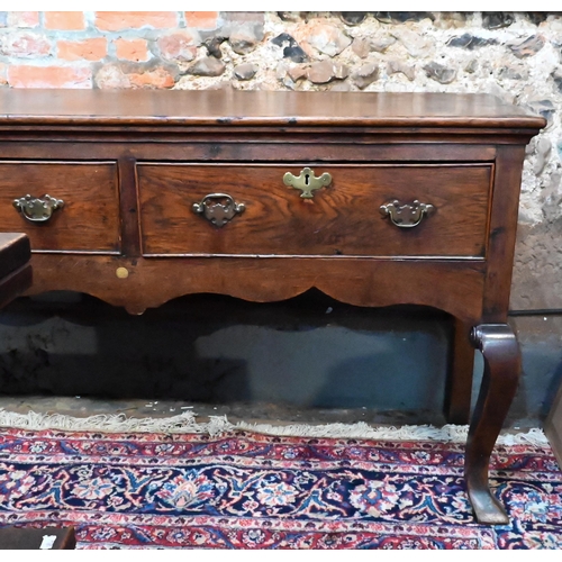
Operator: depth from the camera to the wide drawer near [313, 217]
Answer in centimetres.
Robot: The camera is 182.2cm from the wide drawer near [313, 217].
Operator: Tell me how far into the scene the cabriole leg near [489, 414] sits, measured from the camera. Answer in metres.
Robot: Estimated at 1.963m.
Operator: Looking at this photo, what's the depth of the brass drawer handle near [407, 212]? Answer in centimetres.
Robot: Estimated at 180.5cm.
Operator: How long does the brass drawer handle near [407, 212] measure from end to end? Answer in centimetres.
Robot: Probably 9.8cm.
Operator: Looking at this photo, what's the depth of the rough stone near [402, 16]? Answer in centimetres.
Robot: Somewhere near 232.3cm.
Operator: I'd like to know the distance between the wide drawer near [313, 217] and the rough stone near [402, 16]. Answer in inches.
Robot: approx 29.6in
